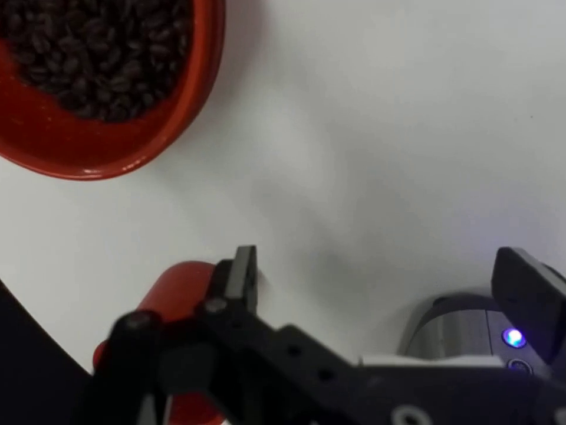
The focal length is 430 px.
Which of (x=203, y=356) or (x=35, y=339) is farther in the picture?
(x=35, y=339)

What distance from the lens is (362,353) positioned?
0.321m

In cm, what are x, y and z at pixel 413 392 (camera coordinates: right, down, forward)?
(2.6, 3.6, 8.5)

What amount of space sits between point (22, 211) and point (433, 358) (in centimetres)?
31.5

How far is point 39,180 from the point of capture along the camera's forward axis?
320 mm

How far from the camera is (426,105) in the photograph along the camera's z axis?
0.213 metres

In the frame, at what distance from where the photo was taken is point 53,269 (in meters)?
0.371

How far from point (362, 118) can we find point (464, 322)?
12.2 cm

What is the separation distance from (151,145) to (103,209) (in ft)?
0.460

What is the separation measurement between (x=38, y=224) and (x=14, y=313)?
0.493 m

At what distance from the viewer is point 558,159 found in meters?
0.209

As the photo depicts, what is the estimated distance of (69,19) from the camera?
21.0 cm

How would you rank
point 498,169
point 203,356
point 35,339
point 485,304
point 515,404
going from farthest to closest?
point 35,339 → point 485,304 → point 498,169 → point 203,356 → point 515,404

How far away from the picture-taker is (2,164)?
1.061 ft

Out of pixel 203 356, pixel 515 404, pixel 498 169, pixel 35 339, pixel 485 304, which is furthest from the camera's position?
pixel 35 339

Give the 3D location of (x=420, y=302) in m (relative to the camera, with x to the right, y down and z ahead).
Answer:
(0.090, 0.059, 0.280)

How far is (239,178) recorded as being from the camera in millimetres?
268

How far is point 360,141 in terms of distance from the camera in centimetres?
23.3

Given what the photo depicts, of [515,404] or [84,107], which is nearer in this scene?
[515,404]

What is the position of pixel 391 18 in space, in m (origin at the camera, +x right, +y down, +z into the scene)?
(0.050, -0.089, 0.198)

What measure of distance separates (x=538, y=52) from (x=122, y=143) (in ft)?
0.658

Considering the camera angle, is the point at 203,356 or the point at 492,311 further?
the point at 492,311

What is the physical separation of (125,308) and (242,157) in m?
0.195
